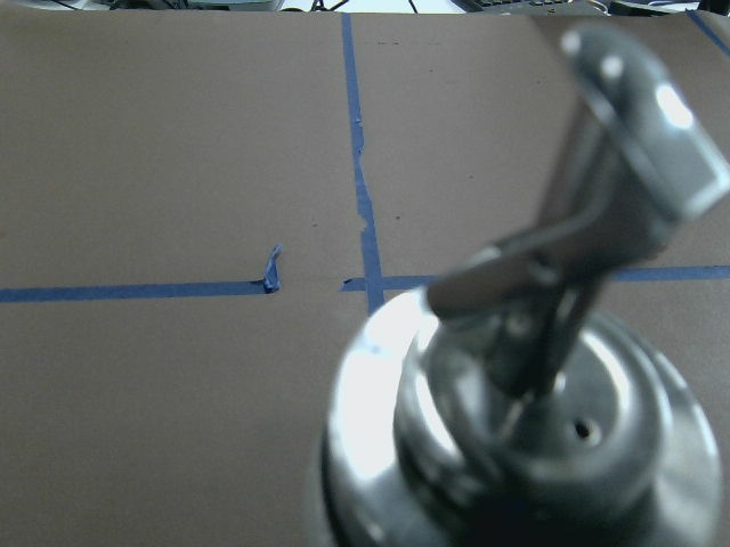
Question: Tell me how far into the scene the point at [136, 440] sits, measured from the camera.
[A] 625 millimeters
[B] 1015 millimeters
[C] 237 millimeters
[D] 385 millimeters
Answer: [C]

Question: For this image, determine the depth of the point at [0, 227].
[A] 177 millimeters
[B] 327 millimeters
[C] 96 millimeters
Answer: [B]

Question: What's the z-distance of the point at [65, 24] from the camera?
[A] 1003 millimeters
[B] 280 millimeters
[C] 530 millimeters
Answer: [C]

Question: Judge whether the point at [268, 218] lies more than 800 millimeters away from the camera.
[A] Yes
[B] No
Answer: [B]

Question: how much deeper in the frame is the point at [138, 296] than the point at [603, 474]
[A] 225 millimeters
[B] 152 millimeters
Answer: [B]

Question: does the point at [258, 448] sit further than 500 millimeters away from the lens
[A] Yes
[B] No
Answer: [B]

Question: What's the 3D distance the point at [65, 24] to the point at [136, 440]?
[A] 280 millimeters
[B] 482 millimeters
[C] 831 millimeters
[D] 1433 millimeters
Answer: [B]

